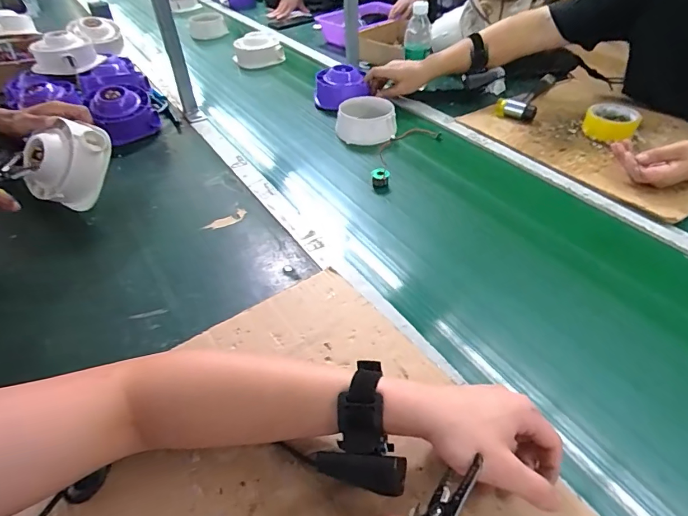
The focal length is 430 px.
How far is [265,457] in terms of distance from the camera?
38.9 centimetres

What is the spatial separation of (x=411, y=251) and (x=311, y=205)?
0.600 feet

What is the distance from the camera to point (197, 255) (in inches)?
24.09

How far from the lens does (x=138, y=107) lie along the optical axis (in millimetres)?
847

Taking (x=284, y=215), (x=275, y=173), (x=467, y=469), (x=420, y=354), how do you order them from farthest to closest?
(x=275, y=173), (x=284, y=215), (x=420, y=354), (x=467, y=469)

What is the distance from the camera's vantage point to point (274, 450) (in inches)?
15.49

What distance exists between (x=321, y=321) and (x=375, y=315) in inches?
2.59

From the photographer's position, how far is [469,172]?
0.774 m

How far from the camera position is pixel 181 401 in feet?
1.172

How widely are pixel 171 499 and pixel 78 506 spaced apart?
77 millimetres

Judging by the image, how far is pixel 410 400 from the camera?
1.069 ft

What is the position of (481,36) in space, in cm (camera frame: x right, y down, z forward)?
(30.3, -48.9, 93.6)

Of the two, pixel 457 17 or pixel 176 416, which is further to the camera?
pixel 457 17

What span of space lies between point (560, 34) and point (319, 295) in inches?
32.23

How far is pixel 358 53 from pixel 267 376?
3.433 ft

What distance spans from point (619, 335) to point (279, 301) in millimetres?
438

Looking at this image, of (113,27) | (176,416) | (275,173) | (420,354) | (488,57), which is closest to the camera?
(176,416)

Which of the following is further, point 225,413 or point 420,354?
point 420,354

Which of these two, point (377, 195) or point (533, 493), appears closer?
point (533, 493)

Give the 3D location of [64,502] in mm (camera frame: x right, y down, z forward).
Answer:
(-237, 207, 361)

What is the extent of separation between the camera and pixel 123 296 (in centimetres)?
54.9

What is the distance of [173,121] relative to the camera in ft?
2.993

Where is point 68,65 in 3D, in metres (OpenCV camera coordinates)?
(-0.601, -0.421, 0.929)
